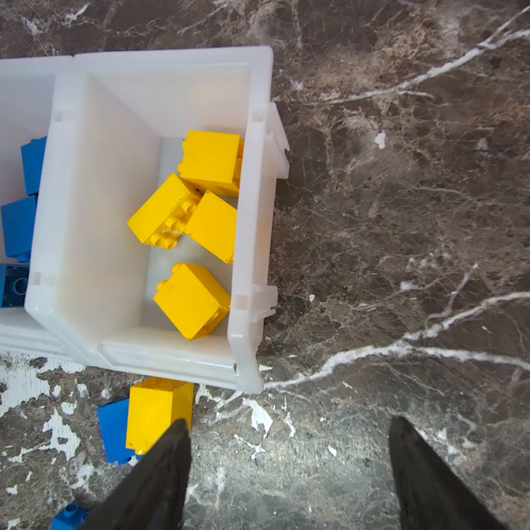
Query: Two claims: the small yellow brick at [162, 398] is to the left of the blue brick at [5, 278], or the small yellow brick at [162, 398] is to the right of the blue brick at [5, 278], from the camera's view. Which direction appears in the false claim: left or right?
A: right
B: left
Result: B
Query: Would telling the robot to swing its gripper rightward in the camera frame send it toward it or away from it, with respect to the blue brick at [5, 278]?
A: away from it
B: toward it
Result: A
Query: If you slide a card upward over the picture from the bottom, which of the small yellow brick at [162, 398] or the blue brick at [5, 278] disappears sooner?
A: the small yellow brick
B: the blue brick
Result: A
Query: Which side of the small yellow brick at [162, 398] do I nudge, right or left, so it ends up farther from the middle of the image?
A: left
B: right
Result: B
